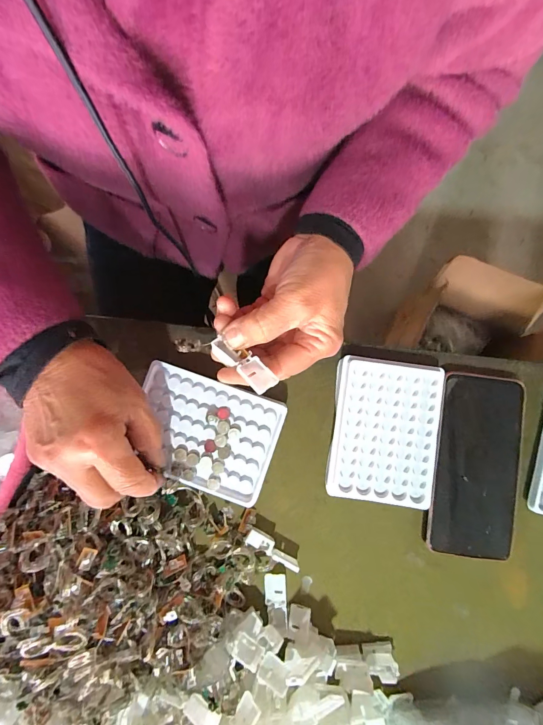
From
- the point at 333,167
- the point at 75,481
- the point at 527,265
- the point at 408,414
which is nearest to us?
the point at 75,481

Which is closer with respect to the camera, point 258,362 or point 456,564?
point 258,362

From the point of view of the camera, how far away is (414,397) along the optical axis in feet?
1.002

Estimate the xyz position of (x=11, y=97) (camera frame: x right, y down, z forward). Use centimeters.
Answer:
(-17.0, -17.3, 22.3)

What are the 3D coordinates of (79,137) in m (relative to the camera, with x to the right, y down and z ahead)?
(-0.134, -0.157, 0.237)

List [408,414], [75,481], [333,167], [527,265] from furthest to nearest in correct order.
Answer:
[527,265] → [408,414] → [333,167] → [75,481]

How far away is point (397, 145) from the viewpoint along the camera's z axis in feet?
0.819

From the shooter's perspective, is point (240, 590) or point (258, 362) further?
point (240, 590)

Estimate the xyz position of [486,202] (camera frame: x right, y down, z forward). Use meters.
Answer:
(0.707, -0.523, 1.117)

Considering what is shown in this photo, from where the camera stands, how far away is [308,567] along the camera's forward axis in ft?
1.055

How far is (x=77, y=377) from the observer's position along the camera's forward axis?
233 millimetres

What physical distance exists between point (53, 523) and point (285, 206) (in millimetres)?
372

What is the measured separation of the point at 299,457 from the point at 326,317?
0.486 ft

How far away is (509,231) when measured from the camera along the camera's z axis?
109.9 cm

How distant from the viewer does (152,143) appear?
0.817 ft

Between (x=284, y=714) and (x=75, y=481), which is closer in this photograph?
(x=75, y=481)

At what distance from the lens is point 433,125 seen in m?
0.248

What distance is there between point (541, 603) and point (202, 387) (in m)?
0.367

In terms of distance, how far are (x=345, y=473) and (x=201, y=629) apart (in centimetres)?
18.1

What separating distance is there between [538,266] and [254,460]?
1.224 meters

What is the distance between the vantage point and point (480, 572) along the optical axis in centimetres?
31.2

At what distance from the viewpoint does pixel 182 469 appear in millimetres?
302

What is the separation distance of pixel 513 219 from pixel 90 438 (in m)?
1.365
